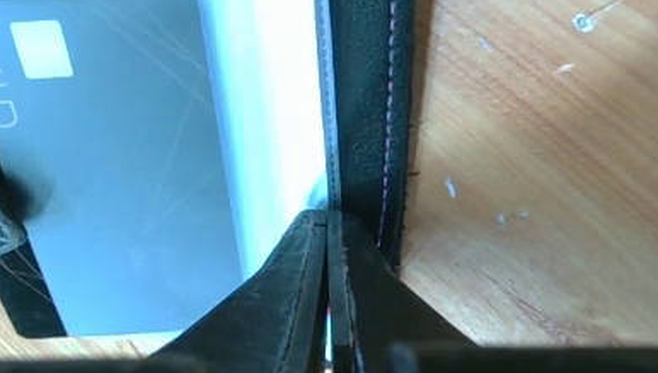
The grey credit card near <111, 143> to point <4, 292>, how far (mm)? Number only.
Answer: 50
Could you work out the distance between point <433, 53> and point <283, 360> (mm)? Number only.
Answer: 68
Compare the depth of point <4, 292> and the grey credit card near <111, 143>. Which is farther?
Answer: point <4, 292>
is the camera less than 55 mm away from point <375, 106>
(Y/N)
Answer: N.
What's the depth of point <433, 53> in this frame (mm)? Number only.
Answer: 125
